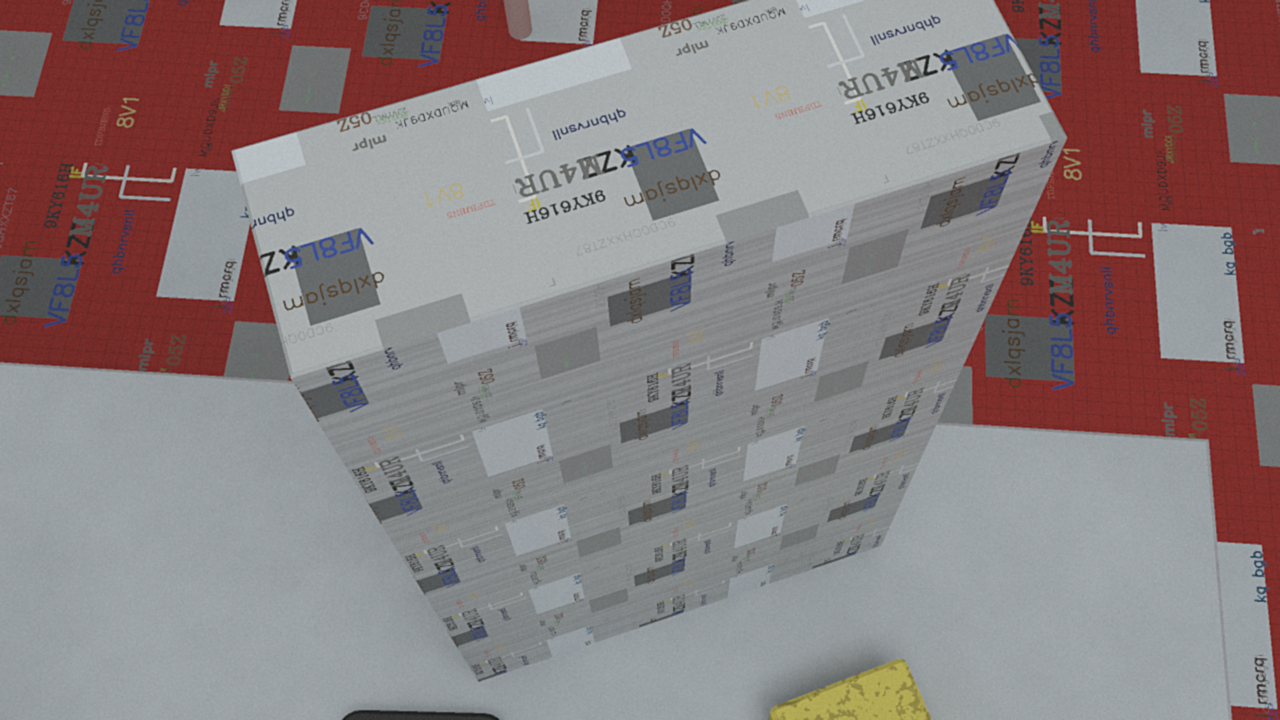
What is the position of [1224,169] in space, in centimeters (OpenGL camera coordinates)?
(65.6, 21.4, -163.8)

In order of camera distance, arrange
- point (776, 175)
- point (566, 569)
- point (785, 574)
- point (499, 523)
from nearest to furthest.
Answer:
1. point (776, 175)
2. point (499, 523)
3. point (566, 569)
4. point (785, 574)

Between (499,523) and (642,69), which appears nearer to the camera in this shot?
(642,69)

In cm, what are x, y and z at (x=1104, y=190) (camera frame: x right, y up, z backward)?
(51.9, 18.9, -163.0)

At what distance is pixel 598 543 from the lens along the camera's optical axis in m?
0.482

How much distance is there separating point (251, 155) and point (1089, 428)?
131.8 cm

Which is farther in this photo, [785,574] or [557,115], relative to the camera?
[785,574]

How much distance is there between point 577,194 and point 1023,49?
4.916 ft

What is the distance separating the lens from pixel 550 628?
1.835 feet

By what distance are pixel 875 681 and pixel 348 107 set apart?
128.1 centimetres

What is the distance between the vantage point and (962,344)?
42.5cm

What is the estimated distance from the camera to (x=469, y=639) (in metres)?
0.535

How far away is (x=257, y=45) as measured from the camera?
1.734 metres

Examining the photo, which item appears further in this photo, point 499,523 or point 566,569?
point 566,569

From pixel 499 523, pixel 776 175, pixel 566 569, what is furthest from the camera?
pixel 566 569

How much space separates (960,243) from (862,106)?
5.0 cm

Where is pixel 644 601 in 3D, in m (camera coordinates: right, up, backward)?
(0.002, -0.094, -0.570)

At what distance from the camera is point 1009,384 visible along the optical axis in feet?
5.050

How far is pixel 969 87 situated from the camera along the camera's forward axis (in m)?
0.330

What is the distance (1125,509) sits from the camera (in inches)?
24.51

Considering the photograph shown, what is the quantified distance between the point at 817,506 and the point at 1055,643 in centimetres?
14.3

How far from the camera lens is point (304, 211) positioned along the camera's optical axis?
1.052 feet

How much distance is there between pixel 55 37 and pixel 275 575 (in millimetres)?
1339
